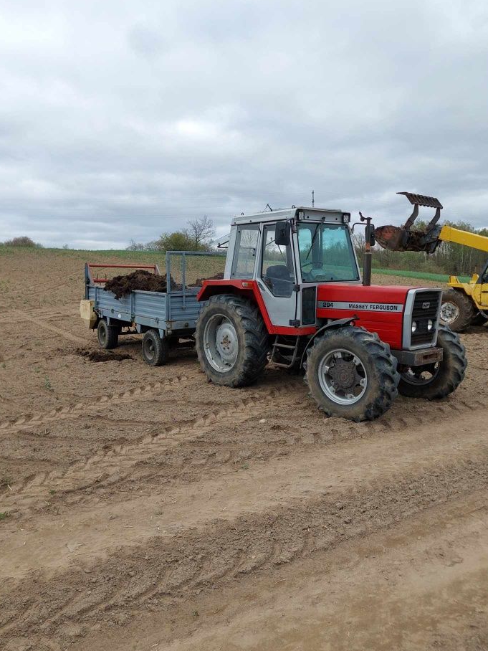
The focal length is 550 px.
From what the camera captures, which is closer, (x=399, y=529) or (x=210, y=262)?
(x=399, y=529)

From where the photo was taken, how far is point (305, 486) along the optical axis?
14.9ft

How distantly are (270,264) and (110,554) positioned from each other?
15.5ft

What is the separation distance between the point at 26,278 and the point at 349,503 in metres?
22.7

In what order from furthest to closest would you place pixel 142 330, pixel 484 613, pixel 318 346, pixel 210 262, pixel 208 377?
pixel 210 262, pixel 142 330, pixel 208 377, pixel 318 346, pixel 484 613

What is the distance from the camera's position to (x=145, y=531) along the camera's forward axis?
12.7ft

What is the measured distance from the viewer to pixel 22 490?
4599 millimetres

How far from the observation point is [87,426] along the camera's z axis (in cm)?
620

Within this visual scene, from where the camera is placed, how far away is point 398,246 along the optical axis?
7.80m

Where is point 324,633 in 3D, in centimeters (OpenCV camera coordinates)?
(42, 160, 286)

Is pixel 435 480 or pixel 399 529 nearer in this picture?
pixel 399 529

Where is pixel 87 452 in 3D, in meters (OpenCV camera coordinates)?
(-1.54, 1.24, 5.44)

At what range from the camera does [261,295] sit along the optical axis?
7.56 m

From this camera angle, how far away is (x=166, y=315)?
9.11m

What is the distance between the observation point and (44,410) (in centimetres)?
686

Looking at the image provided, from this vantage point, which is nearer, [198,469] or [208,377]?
[198,469]

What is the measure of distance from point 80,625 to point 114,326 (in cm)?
853

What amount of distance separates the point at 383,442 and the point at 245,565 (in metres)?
2.60

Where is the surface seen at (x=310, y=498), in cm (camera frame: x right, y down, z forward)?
(52, 136, 432)

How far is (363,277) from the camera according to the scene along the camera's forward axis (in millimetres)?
6984

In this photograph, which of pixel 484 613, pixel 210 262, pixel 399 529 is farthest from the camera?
pixel 210 262

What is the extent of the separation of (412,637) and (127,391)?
5.66 m

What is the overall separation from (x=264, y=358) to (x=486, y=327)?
29.5 ft
